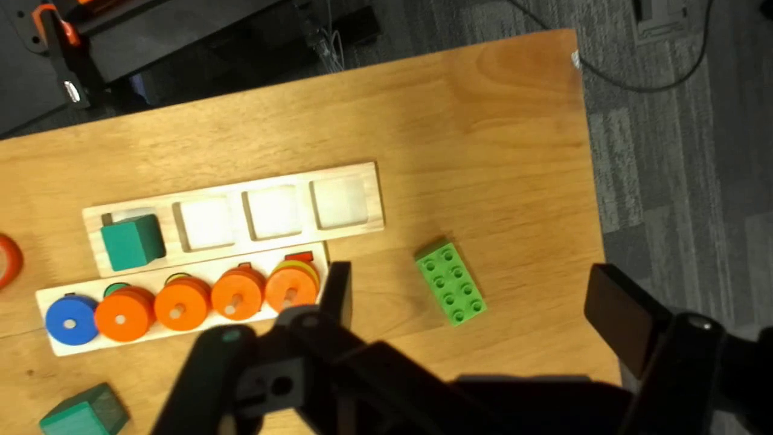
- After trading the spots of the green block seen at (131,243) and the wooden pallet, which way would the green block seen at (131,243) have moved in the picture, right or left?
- right
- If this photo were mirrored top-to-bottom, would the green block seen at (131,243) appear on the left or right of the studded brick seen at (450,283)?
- left
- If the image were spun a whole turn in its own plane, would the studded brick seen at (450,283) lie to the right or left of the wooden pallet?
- right
